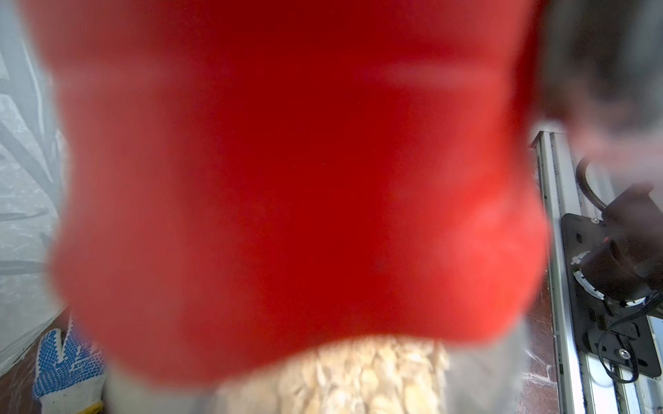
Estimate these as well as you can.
Report the depth value at point (532, 321). In cm, please. Format: JSON
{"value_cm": 30.7}
What's the as-the-crow-flies distance from point (535, 355) to point (532, 321) in cm? Format: JSON
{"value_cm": 4.0}
Depth-wise, point (553, 267) or point (585, 387): which comes first? Format: JSON
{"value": "point (585, 387)"}
Where along the depth axis is point (579, 286), counting from the camera in cm? Format: JSON
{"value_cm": 31.5}
From this vantage point, how far off is point (557, 289) in cm? Format: JSON
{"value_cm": 32.5}
Distance of point (535, 355) from the lens in cm? Format: JSON
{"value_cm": 28.6}
Taking depth into account, what's the distance between point (579, 286) and point (585, 233) in cm? Format: JSON
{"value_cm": 9.1}
